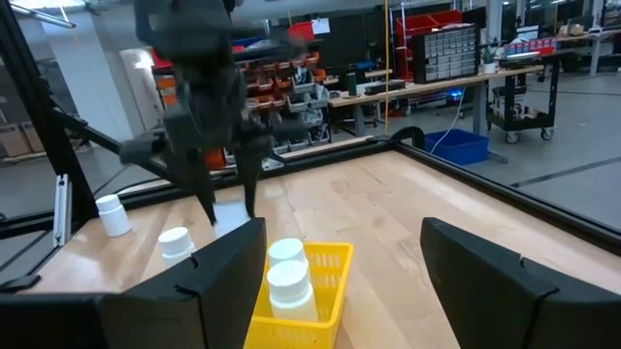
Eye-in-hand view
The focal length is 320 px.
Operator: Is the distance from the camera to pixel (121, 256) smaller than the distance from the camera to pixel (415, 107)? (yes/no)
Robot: yes
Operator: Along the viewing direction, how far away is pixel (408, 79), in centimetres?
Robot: 249 cm
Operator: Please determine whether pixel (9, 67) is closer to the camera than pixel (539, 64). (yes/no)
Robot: yes
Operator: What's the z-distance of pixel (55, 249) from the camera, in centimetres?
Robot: 54 cm
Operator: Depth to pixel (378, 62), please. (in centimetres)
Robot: 356 cm
